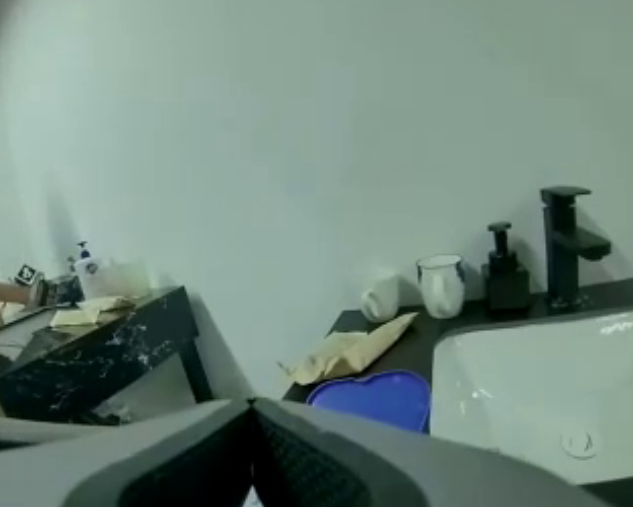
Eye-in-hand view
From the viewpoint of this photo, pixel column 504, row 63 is 399 mm away.
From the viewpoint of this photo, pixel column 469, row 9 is 390 mm away.
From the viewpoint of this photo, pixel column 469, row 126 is 445 mm away.
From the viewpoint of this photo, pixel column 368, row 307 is 500 mm away.
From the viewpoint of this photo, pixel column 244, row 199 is 619 mm away.
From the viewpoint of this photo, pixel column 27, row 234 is 1066 mm away.
